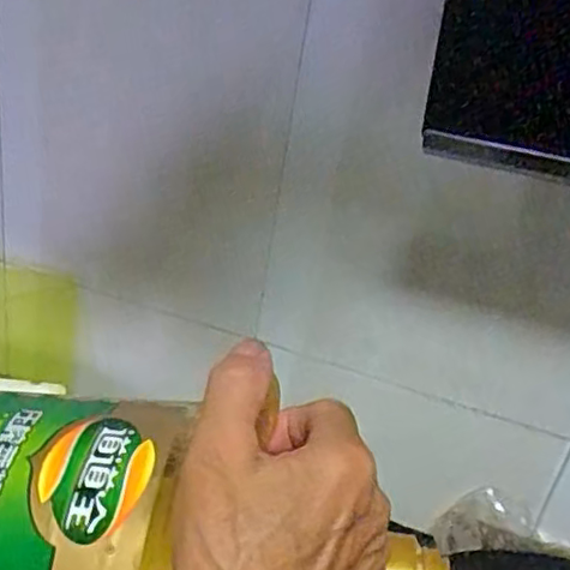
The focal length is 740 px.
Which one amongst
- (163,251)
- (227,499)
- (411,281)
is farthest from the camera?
(163,251)

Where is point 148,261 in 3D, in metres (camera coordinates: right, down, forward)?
(-0.146, -0.025, 0.780)

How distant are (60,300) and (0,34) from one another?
28.6cm

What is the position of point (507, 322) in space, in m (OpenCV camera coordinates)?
(0.190, 0.033, 0.673)

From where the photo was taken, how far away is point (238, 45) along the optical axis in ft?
2.373

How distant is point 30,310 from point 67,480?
0.537 meters

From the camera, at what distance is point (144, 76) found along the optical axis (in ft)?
2.492

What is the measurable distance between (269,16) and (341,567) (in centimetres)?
55.8

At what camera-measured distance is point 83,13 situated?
27.95 inches

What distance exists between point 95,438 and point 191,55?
20.26 inches

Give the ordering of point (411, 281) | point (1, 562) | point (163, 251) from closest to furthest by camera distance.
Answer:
point (1, 562) < point (411, 281) < point (163, 251)

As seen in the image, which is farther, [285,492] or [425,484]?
[425,484]

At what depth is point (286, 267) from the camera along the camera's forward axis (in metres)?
0.727

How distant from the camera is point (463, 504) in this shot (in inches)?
28.80

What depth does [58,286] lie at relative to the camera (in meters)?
0.802

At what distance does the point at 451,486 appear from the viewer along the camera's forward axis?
0.732m

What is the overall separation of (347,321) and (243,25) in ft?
0.983

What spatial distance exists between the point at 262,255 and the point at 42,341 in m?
0.287

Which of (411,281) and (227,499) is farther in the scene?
(411,281)

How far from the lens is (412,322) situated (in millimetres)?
704

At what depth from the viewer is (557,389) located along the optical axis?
677 millimetres

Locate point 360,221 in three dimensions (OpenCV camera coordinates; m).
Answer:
(0.067, -0.058, 0.695)

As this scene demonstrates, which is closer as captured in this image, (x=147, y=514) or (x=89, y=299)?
(x=147, y=514)
